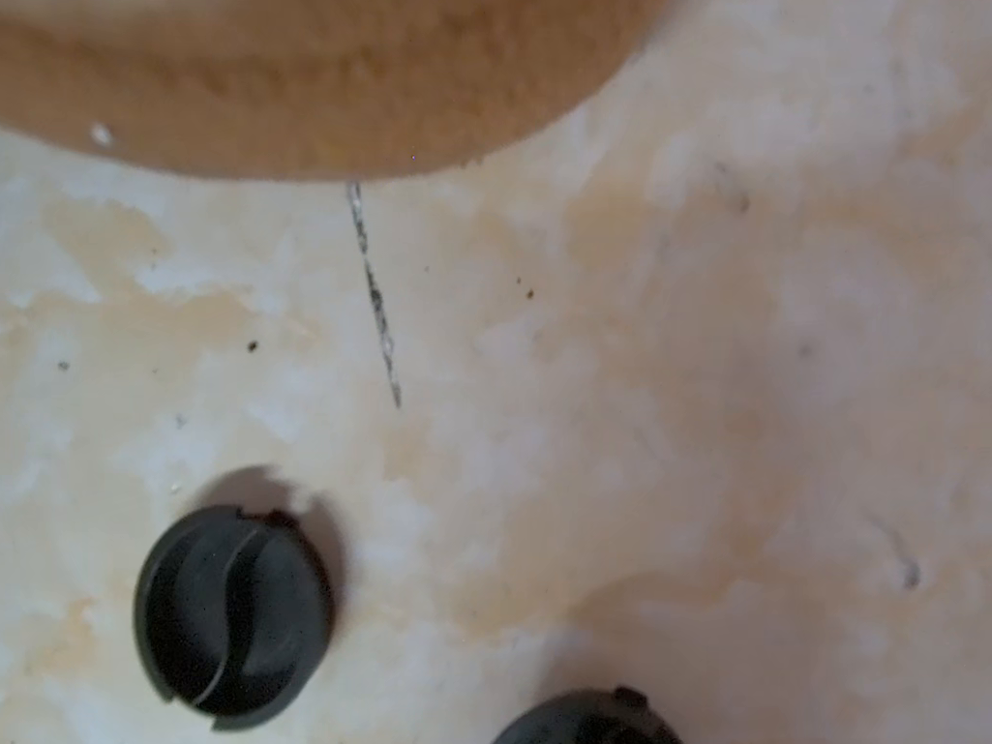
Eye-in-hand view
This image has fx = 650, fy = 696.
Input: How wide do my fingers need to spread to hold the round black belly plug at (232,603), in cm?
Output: 3.7
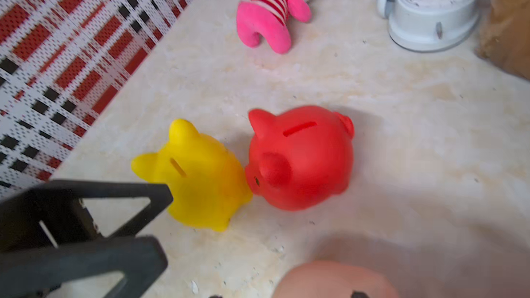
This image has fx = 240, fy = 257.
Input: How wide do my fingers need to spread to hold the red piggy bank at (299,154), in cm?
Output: 10.8
